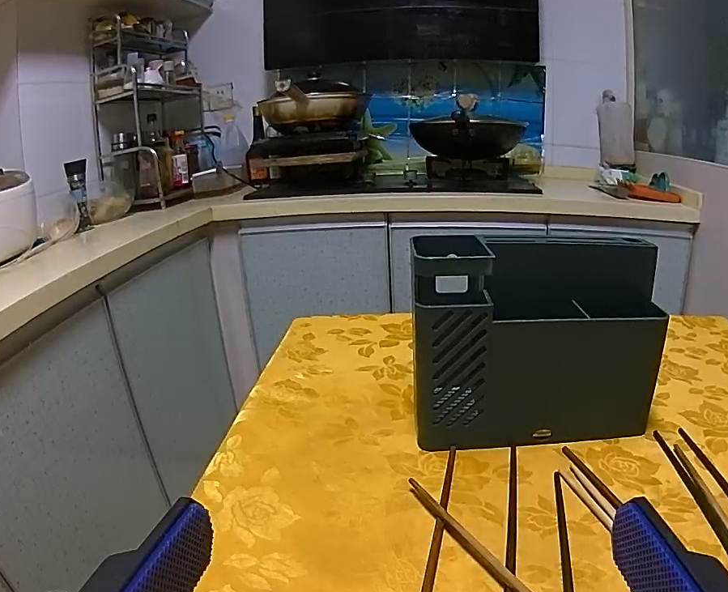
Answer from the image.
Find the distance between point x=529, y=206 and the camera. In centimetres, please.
107.8 cm.
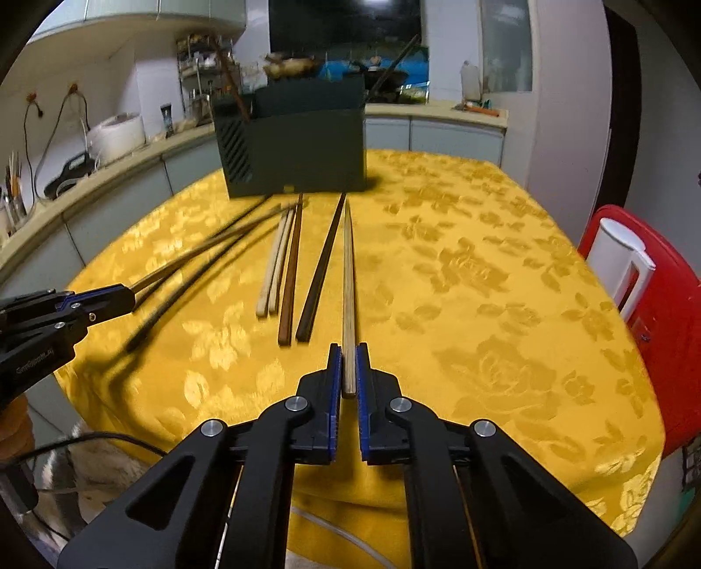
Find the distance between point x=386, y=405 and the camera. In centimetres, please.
7.4 cm.
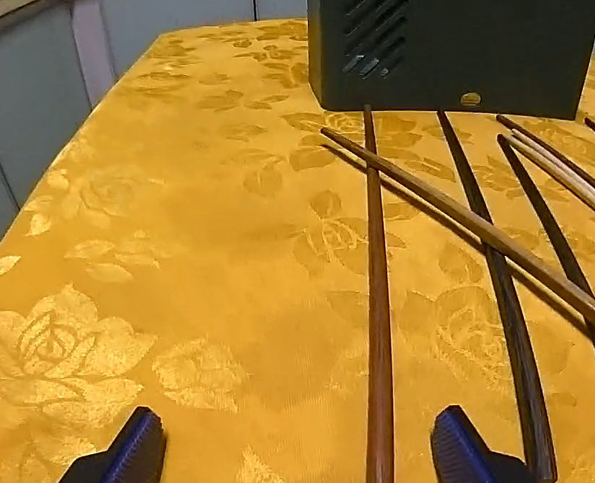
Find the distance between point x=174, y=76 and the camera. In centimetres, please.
36.4 cm.
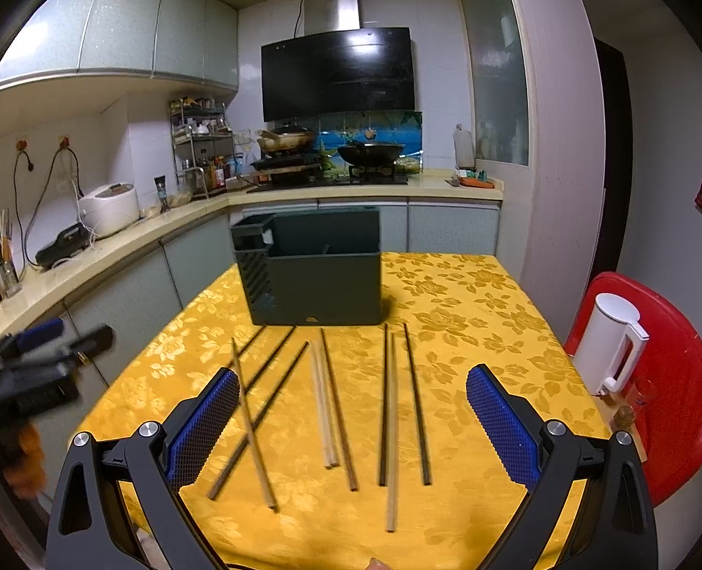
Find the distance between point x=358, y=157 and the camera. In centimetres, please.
117.8 cm.
